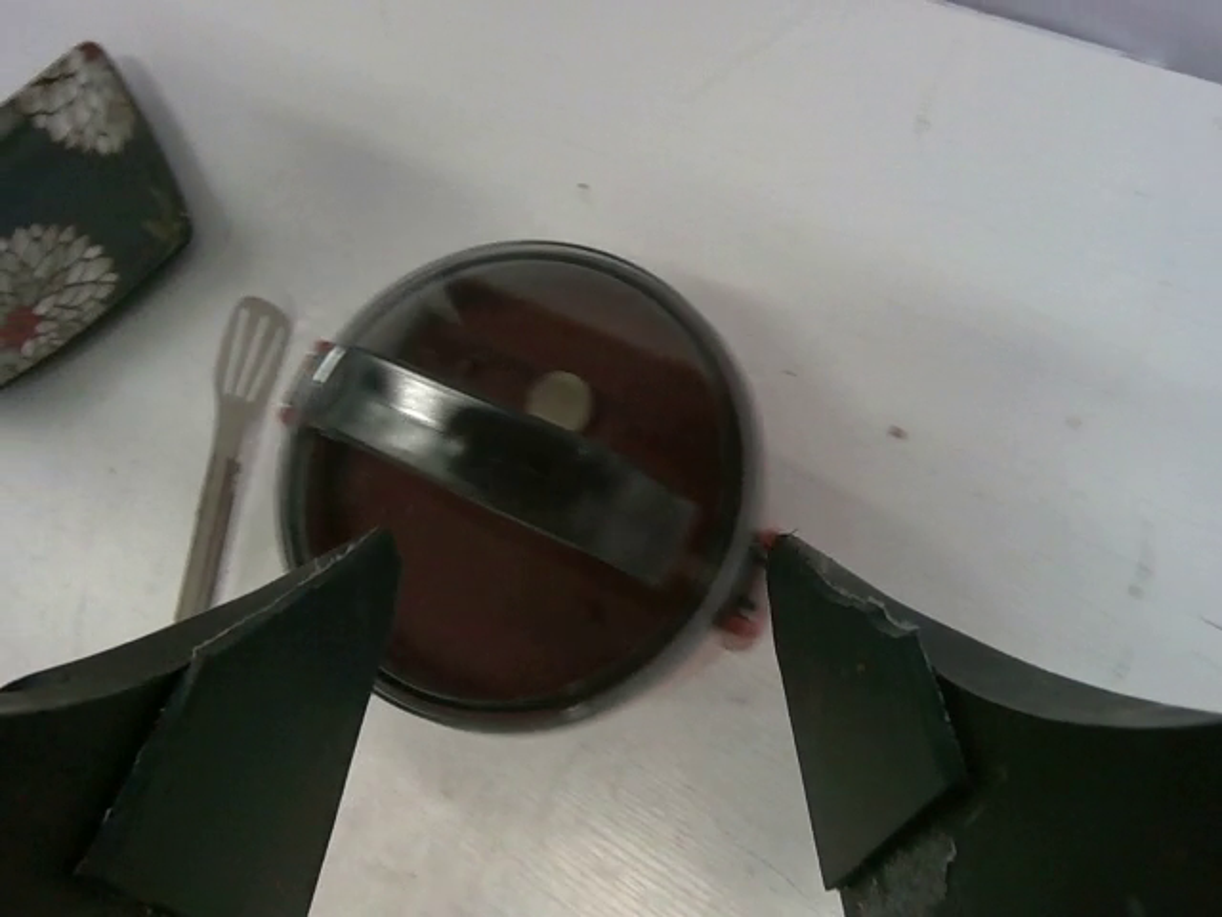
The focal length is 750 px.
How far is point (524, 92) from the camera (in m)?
0.43
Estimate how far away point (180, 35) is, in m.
0.50
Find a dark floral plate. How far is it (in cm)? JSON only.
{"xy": [67, 211], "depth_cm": 46.7}
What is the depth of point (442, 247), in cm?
41.2
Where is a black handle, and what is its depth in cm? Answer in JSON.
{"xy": [501, 459], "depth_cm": 17.6}
